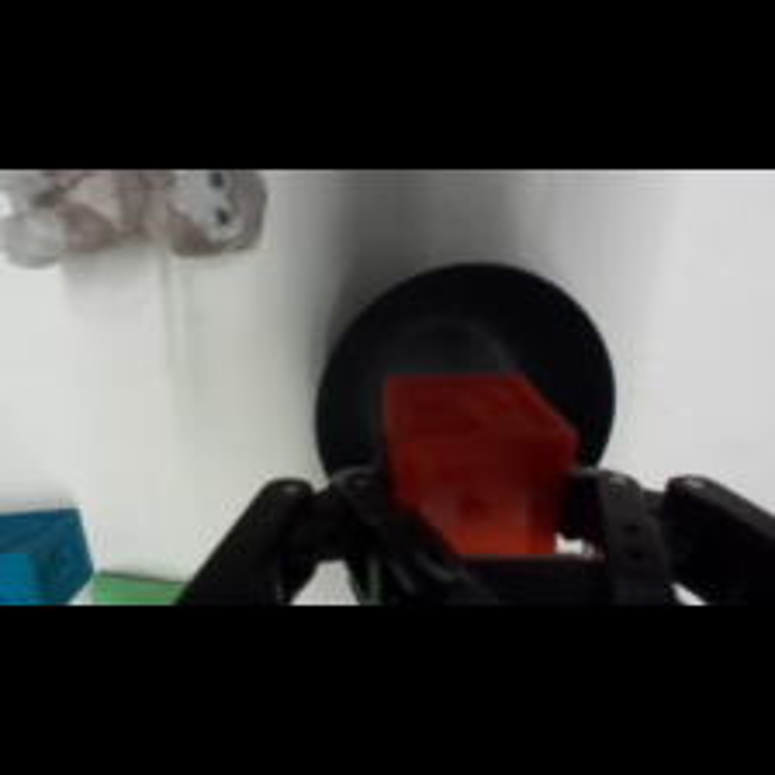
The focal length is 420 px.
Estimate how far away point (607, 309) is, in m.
0.293
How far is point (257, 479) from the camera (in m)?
0.305
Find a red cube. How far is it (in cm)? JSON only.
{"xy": [472, 468], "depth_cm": 12.0}
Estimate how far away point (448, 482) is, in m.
0.120
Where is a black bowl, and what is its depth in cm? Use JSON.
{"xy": [354, 371], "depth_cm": 26.3}
